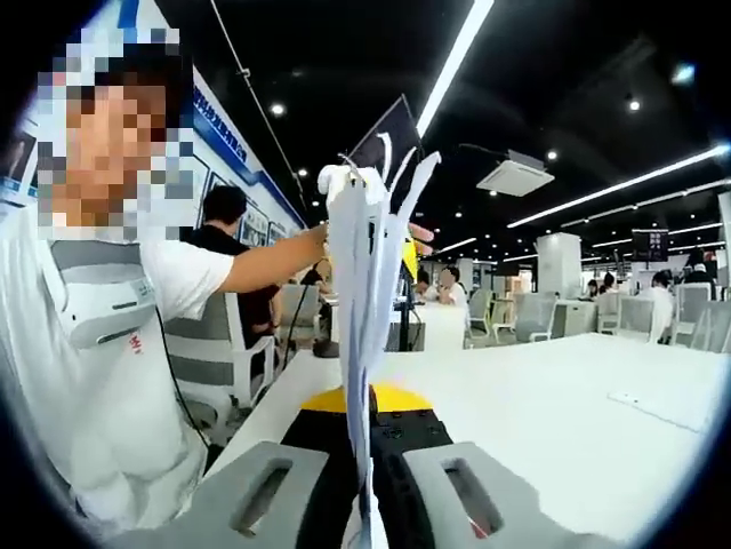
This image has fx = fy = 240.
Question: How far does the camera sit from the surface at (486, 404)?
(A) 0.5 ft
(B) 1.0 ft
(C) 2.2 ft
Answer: B

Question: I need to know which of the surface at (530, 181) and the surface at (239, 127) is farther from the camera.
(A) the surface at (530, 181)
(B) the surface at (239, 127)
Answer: A

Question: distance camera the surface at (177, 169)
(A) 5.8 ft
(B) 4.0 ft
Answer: B

